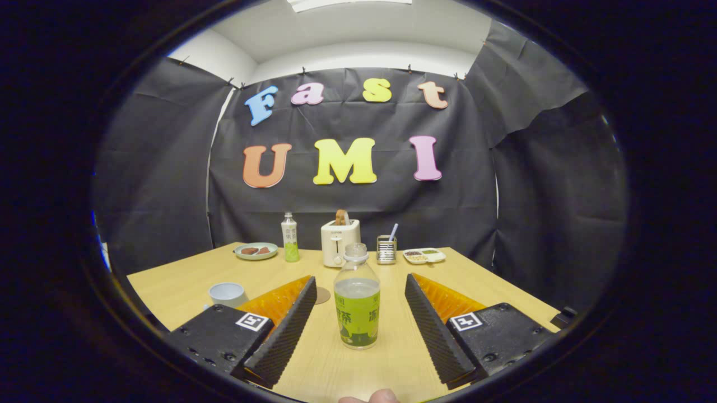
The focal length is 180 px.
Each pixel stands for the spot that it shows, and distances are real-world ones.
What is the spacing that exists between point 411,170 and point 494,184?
19.43 inches

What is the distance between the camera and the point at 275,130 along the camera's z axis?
907mm

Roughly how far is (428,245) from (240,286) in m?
0.85

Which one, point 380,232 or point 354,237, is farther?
point 380,232

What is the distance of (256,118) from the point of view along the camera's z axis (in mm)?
908

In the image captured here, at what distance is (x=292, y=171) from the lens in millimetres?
898

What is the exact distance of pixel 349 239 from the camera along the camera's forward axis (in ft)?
1.94

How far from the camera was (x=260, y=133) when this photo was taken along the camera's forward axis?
905 millimetres

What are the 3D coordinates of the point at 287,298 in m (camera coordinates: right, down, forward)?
(-0.053, 0.074, 0.100)

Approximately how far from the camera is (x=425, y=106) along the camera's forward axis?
0.89m

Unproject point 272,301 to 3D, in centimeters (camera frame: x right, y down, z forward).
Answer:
(-6.0, 7.3, 9.1)

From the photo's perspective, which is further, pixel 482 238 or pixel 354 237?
pixel 482 238

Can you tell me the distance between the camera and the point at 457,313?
0.247ft

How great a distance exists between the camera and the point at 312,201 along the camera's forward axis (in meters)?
0.89

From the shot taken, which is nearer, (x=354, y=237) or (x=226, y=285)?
(x=226, y=285)

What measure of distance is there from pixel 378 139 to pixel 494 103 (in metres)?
0.77

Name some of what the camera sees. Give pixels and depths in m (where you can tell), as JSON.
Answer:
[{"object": "cup", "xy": [227, 294], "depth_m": 0.196}, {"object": "bottle", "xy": [357, 299], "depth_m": 0.163}, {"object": "toaster", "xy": [340, 241], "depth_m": 0.579}, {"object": "plate", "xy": [256, 252]}, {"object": "divided tray", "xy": [424, 255], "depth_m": 0.619}, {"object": "metal holder", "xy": [386, 249], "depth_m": 0.640}]

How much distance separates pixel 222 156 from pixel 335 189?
2.788ft
